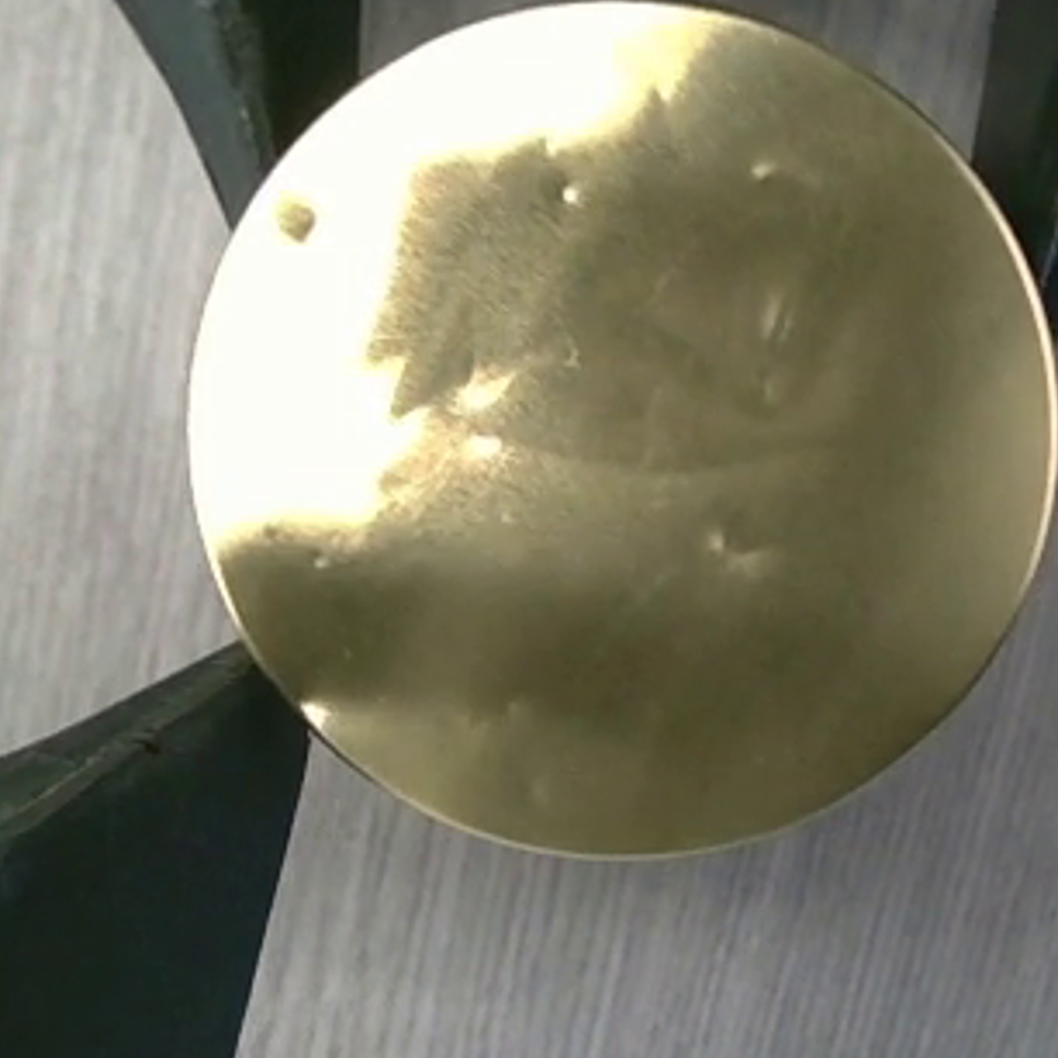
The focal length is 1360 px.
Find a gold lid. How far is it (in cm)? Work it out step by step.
Location: (627, 420)
Endpoints: (191, 428), (1056, 428)
Size in the image = 1056 − 191 = 865 px
Actual size ≈ 7.9 cm
Distance = focal length × actual size / size in the image = 1360 × 7.9 / 865 = 12.4 cm
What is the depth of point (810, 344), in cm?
12.4
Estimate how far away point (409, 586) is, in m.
0.124
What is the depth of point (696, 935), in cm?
20.6
